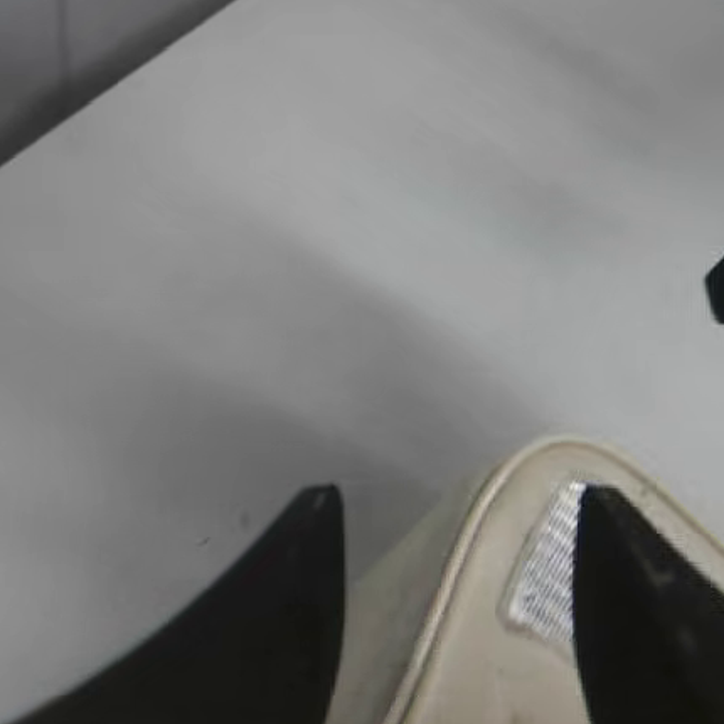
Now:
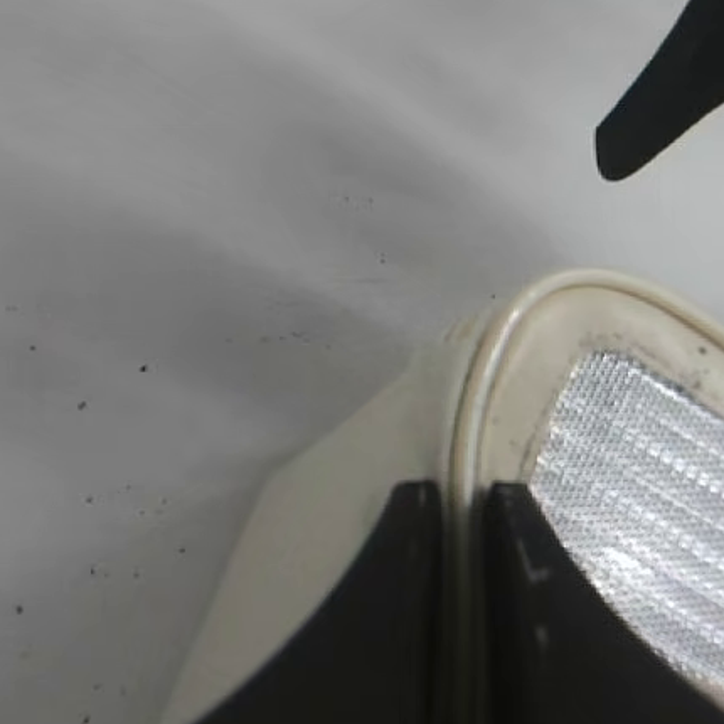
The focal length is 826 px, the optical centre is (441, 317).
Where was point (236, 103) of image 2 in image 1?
[306, 308]
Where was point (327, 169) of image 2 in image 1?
[369, 356]
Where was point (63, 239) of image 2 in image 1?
[173, 401]
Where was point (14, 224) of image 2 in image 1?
[141, 389]
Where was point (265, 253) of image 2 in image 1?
[317, 416]
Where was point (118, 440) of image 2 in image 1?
[197, 550]
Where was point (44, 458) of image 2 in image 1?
[142, 560]
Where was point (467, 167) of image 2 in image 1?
[478, 358]
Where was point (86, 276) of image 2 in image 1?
[187, 428]
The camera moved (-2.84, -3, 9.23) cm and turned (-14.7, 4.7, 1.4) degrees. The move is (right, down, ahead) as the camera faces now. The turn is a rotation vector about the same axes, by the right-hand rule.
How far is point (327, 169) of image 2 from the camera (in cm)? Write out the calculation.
Same point in image 1: (369, 356)
Lens distortion: small
Corrected for the turn = (369, 356) rotated by (14.7, -4.7, -1.4) degrees = (296, 143)
Shift in x = 296 - 327 = -31 px
Pixels from centre = 296 - 441 = -145 px
Depth = (focal length * move right - pixels from centre * move ahead) / shift = (826 * (-2.84) - (-145) * 9.23) / (-31) = (-2345.84 - (-1338.35)) / (-31) = -1007.49 / (-31) = 32.5 cm
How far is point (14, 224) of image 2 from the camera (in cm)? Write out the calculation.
Same point in image 1: (141, 389)
Lens distortion: small
Corrected for the turn = (141, 389) rotated by (14.7, -4.7, -1.4) degrees = (57, 183)
Shift in x = 57 - 14 = 43 px
Pixels from centre = 57 - 441 = -384 px
Depth = (focal length * move right - pixels from centre * move ahead) / shift = (826 * (-2.84) - (-384) * 9.23) / 43 = (-2345.84 - (-3544.32)) / 43 = 1198.48 / 43 = 27.9 cm
